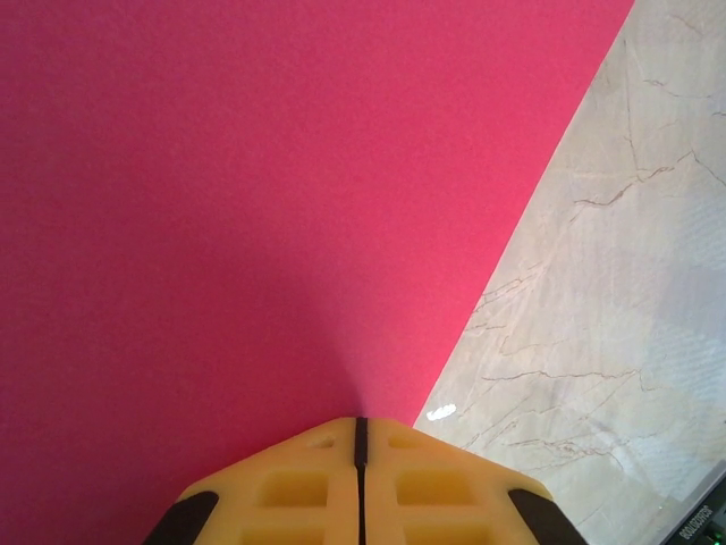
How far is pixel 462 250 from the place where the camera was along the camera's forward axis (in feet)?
0.314

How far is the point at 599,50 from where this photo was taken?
104mm

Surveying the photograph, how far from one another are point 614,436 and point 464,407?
0.369 feet

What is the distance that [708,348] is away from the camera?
0.752 feet

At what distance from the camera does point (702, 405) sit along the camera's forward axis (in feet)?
0.837

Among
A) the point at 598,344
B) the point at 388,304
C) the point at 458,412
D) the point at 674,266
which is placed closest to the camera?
the point at 388,304

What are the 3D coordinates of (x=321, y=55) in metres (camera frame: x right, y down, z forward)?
(-0.005, -0.032, 0.065)

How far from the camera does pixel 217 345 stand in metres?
0.068

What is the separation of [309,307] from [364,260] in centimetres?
1.3

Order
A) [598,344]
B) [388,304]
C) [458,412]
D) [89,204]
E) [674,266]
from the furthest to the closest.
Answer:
[674,266] → [598,344] → [458,412] → [388,304] → [89,204]

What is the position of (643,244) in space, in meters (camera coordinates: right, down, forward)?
(0.097, -0.010, 0.149)

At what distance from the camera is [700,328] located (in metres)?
0.212

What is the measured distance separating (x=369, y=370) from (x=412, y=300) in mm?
16

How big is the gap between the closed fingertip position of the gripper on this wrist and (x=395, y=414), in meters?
0.010

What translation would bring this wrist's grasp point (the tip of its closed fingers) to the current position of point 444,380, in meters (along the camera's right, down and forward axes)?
(0.020, -0.010, 0.014)

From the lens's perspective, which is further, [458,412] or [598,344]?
[598,344]

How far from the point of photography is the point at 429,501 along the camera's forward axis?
0.233 ft

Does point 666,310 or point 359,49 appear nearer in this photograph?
point 359,49

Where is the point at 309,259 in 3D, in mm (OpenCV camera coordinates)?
(-8, -2, 74)

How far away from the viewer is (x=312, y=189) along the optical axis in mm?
71

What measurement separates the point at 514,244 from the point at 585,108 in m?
0.038

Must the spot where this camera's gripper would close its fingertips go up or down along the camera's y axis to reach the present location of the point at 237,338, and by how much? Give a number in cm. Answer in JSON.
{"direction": "up", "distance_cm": 2.5}

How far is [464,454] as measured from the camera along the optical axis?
72 mm

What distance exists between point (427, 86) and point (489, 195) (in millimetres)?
29

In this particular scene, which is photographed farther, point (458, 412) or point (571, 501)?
point (571, 501)

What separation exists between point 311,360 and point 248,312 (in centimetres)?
1.6

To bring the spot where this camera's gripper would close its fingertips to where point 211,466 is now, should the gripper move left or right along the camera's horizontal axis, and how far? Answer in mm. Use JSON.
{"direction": "left", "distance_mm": 25}
